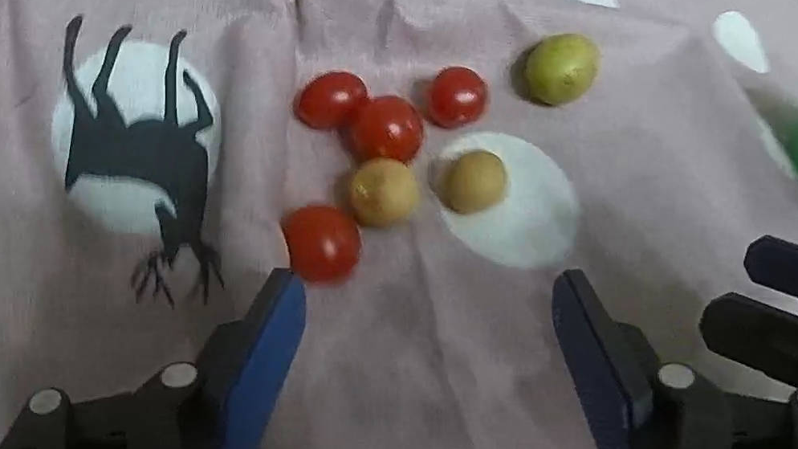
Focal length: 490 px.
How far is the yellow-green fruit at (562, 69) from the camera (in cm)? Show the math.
Real size ≈ 3.7 cm
Endpoints: (562, 34), (562, 104)
Size in the image = 104 - 34 = 70 px
Depth = focal length * real size / size in the image = 490 * 3.7 / 70 = 25.9 cm
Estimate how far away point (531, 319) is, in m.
0.18
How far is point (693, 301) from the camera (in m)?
0.20
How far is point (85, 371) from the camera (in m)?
0.12
